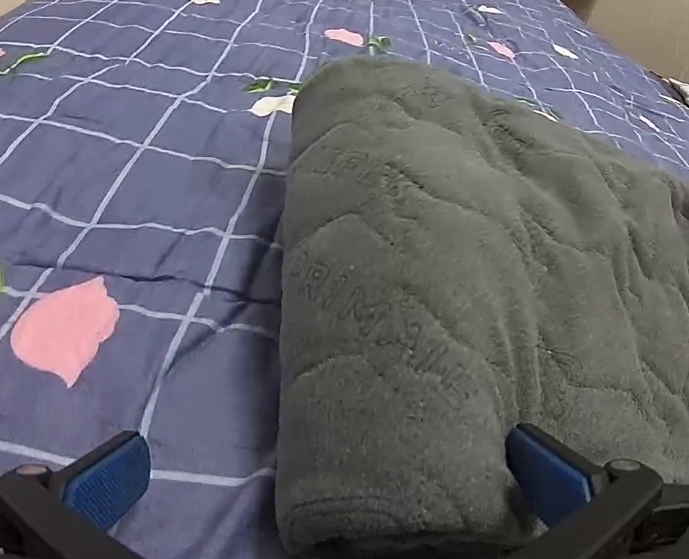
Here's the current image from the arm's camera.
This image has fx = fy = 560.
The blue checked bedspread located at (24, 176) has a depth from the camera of 24.9cm.
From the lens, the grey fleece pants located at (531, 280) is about 18.3cm away.
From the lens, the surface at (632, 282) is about 20.3cm away.
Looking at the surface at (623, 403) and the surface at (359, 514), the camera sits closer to the surface at (359, 514).
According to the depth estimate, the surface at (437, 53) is 59.9cm from the camera.
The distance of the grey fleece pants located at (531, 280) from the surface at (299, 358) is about 8.5cm.
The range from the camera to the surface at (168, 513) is 15.0cm.
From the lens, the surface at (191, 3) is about 52.0cm away.
